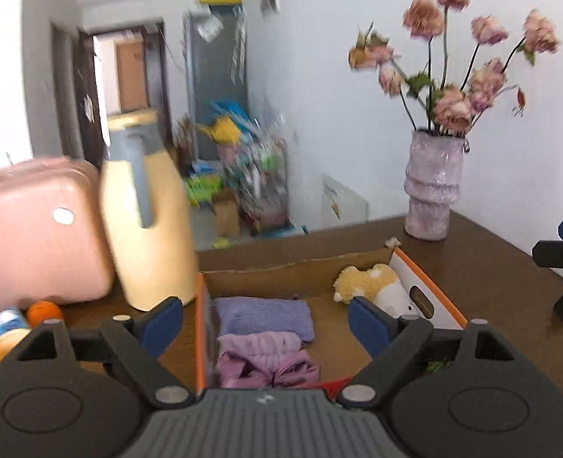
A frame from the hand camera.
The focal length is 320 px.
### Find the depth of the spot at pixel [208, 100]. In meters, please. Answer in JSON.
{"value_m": 2.816}

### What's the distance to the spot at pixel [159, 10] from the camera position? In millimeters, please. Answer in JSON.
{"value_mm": 3488}

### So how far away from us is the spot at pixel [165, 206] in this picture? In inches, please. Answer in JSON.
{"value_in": 17.0}

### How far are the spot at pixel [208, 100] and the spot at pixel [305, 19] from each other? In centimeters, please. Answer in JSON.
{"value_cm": 156.4}

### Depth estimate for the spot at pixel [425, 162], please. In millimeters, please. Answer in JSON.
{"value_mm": 623}

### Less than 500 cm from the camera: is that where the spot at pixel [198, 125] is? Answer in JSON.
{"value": true}

